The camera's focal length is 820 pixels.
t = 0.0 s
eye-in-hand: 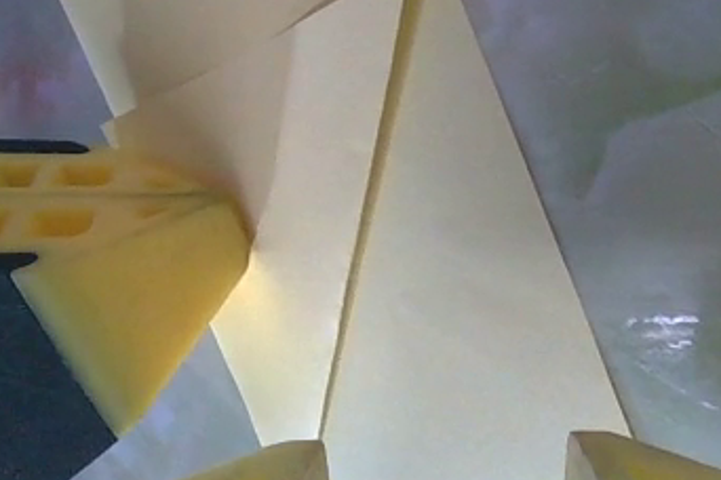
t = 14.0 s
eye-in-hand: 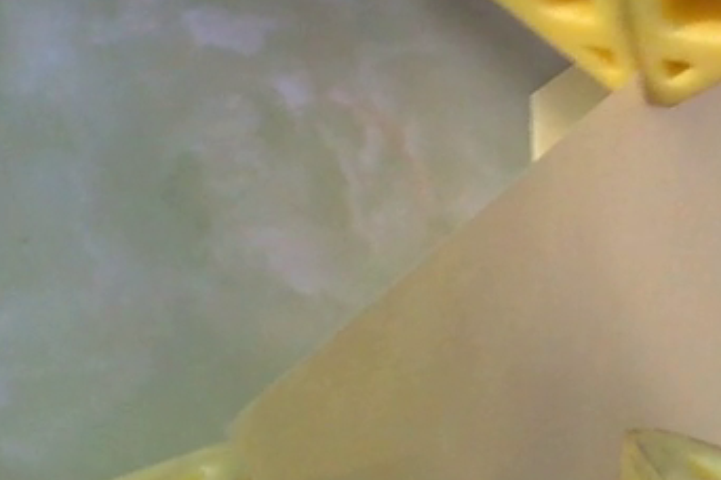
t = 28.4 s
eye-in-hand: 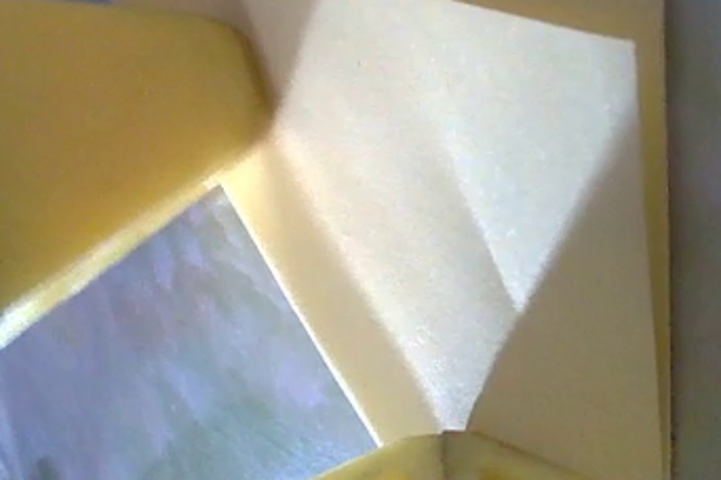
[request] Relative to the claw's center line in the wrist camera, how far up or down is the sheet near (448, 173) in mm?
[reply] 37 up
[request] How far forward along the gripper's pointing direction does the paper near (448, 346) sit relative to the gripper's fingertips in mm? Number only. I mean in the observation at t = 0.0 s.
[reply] 34
